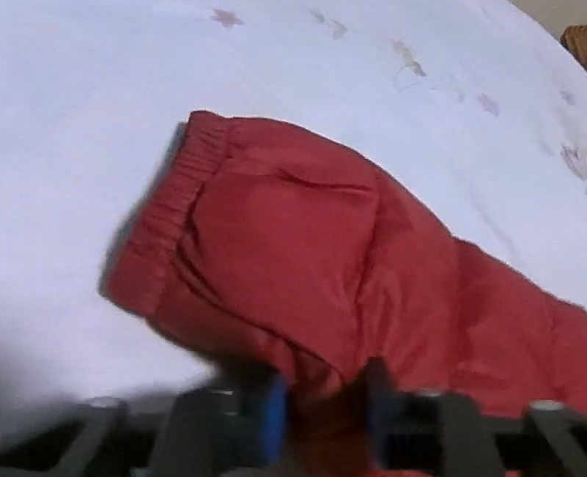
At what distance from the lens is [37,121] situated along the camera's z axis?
179 mm

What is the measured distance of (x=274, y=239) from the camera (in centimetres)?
14.7

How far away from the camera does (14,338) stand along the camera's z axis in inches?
5.55

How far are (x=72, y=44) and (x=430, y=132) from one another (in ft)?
0.657

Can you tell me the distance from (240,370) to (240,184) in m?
0.053

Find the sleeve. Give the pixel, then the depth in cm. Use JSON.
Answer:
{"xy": [313, 254], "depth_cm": 14.9}

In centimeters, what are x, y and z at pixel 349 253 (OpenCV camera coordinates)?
(1.6, 0.4, 15.7)

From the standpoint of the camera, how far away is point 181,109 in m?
0.219

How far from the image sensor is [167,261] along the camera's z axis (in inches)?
5.80

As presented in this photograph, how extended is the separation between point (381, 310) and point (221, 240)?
48mm

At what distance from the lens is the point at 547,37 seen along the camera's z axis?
0.612 metres

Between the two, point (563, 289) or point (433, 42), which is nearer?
point (563, 289)

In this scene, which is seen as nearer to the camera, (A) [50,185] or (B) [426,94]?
(A) [50,185]

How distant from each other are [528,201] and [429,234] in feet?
0.573

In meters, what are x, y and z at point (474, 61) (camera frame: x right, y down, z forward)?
(0.146, -0.145, 0.415)

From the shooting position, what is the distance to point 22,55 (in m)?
0.188

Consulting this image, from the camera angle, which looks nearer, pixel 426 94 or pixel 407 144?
pixel 407 144

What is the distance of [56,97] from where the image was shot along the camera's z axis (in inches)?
7.41
